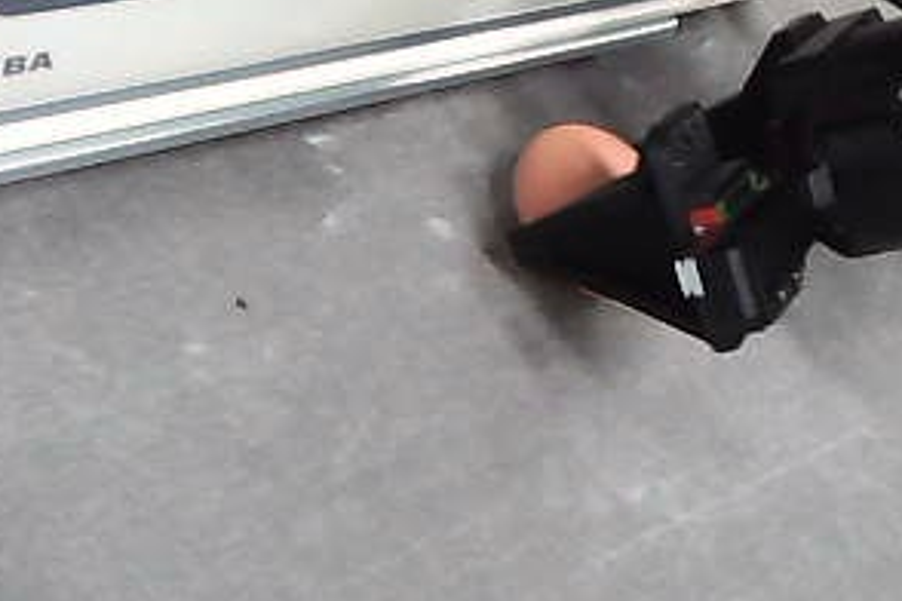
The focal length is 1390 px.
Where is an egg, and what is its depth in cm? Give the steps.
Location: (569, 160)
Edges: (513, 190), (617, 136)
Size in pixels = √((617 − 513)² + (190 − 136)²) = 117 px
Real size ≈ 3.6 cm
Depth = focal length × real size ÷ size in pixels = 1390 × 3.6 ÷ 117 = 42.8 cm
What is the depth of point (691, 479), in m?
0.416
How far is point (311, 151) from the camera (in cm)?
42.2
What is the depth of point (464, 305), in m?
0.415
